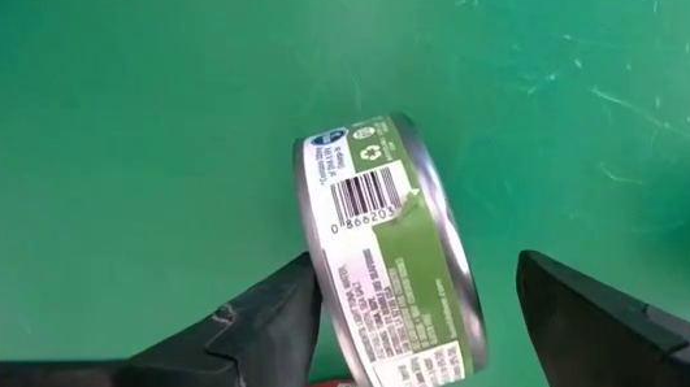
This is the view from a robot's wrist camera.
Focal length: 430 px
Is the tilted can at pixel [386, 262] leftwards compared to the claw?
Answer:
yes
